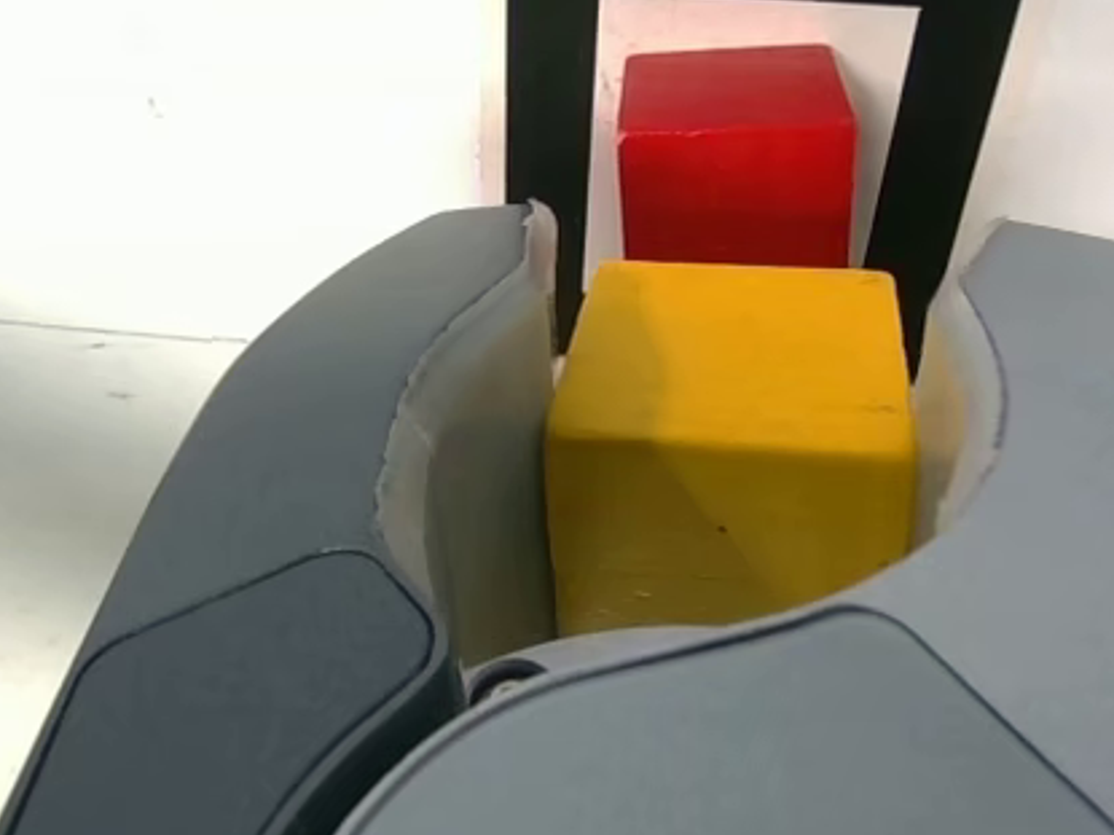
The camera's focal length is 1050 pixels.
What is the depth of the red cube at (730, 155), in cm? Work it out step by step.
Actual size ≈ 3.9 cm
Endpoints: (618, 155), (857, 155)
Size in the image = 857 - 618 = 239 px
Depth = focal length × actual size / size in the image = 1050 × 3.9 / 239 = 17.1 cm
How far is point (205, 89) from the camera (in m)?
0.222
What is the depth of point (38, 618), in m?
0.327
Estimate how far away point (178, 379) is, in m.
0.267
